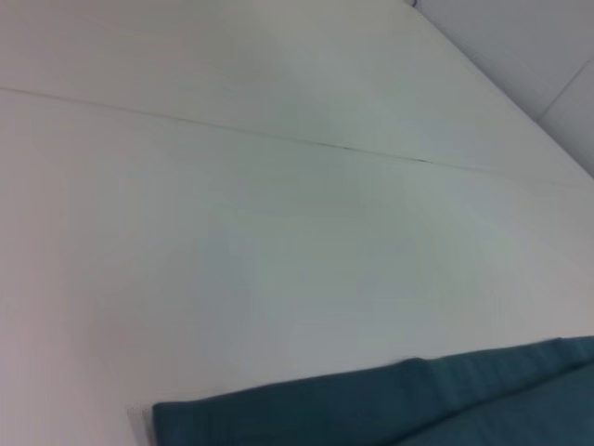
distance camera the spot at pixel [545, 184]
Options: 407 millimeters | 779 millimeters | 1493 millimeters
Answer:
779 millimeters
Relative to the spot at pixel [79, 428], how far back does the spot at pixel [81, 136] sit?
Options: 243 millimeters | 78 millimeters | 137 millimeters
Answer:
137 millimeters
What is the depth value of the spot at pixel [263, 98]?
Options: 934 millimeters | 540 millimeters | 313 millimeters
Answer:
540 millimeters
Is the camera more than 1000 millimeters away from the tabletop located at [371, 149]?
Options: Yes | No
Answer:
No
In this picture, how far from the camera is the shirt located at [417, 400]?
Options: 221 millimeters | 746 millimeters | 331 millimeters | 497 millimeters
Answer:
331 millimeters
How far off is the spot at pixel [138, 356] from whoever took this picture?
Options: 98 millimeters | 60 millimeters | 162 millimeters | 266 millimeters
Answer:
266 millimeters
